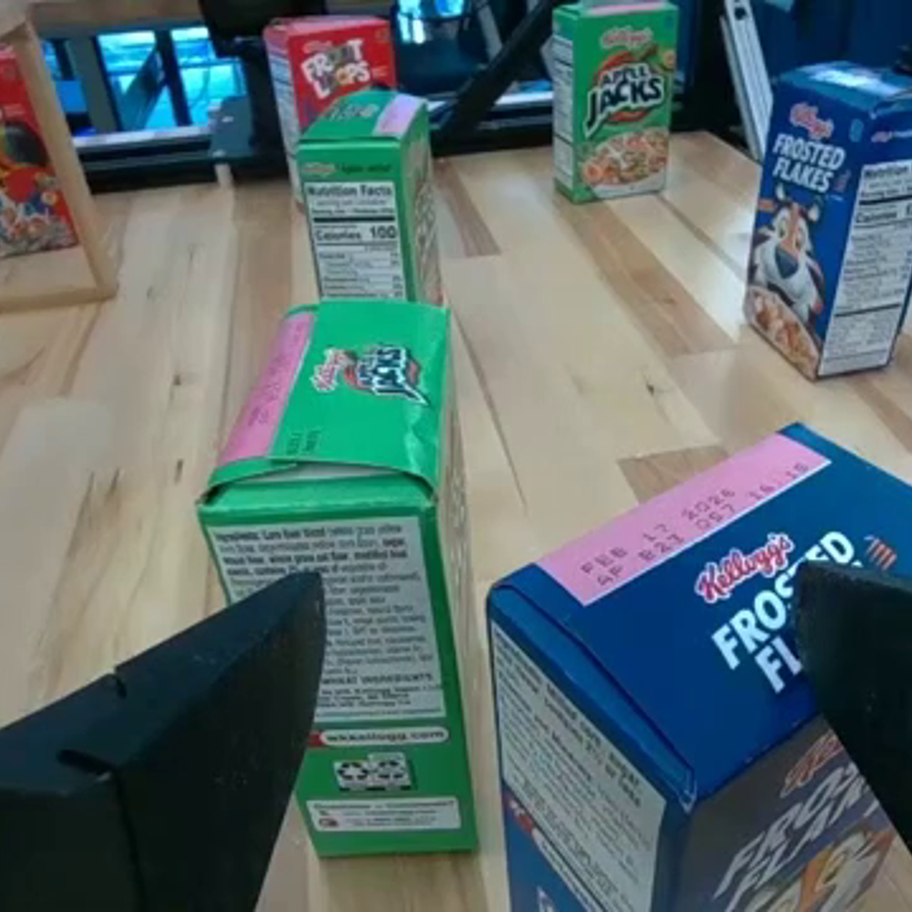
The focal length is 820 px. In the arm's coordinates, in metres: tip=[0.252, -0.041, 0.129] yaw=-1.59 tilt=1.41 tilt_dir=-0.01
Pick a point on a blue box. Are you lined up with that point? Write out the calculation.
Blue box: at (862, 122)
Where the gripper would land if lowered vertically: (554, 646)
Error right in the picture ≈ 0.142 m
Error up in the picture ≈ 0.261 m
Picture right, in the arm's axes = (cos(yaw), sin(yaw)) = (cos(-1.59), sin(-1.59)) = (-0.019, -1.000)
Picture up, in the arm's axes = (-sin(yaw), cos(yaw)) = (1.000, -0.019)
Move = error right × picture right + error up × picture up = 0.142 × (-0.019, -1.000) + 0.261 × (1.000, -0.019) = (0.258, -0.147) m
Goal = tip + move = (0.252, -0.041) + (0.258, -0.147) = (0.510, -0.188) m
Distance to move = √(0.258² + (-0.147)²) = 0.297 m
Lined up (within 0.02 m)? 0.297 ≥ 0.02, so no
